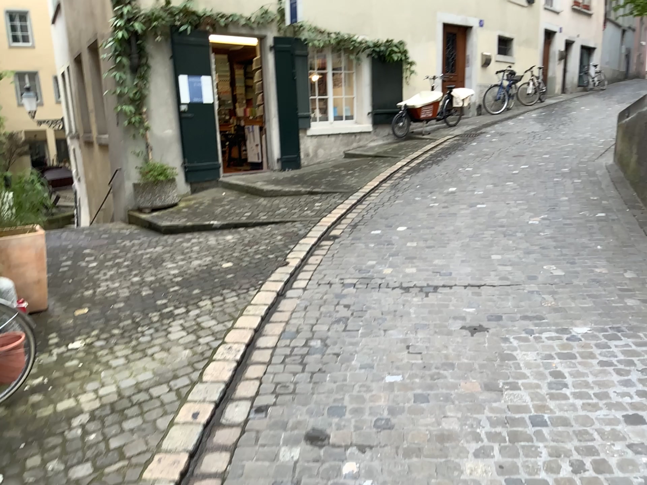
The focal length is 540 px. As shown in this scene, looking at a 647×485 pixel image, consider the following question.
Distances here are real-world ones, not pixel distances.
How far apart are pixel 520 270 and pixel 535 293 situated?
46cm

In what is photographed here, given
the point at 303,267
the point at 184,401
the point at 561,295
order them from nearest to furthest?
the point at 184,401 → the point at 561,295 → the point at 303,267

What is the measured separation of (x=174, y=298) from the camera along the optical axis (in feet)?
13.6

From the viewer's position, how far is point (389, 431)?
2.41 m

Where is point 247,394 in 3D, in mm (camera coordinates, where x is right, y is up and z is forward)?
(-365, -787, 2795)

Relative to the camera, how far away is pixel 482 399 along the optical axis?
2.59m

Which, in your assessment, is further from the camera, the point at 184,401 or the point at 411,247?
the point at 411,247

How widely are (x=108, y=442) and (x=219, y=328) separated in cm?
119

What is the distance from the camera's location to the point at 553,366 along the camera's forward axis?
9.24ft

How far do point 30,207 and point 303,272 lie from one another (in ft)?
7.26

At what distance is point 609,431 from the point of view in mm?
2291

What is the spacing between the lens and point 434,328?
11.1 ft

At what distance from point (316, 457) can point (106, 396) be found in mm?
1235

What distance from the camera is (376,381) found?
2.83m

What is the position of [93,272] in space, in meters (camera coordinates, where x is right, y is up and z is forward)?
(-2.07, -0.28, 4.96)

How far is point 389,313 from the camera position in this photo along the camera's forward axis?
144 inches

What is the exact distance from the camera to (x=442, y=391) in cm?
268

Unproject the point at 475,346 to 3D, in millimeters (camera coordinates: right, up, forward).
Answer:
(907, -597, 3107)

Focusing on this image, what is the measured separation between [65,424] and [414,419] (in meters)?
1.67

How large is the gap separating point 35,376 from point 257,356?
1285mm

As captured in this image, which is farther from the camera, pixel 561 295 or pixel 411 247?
pixel 411 247

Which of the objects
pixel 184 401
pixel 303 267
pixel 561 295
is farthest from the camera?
pixel 303 267
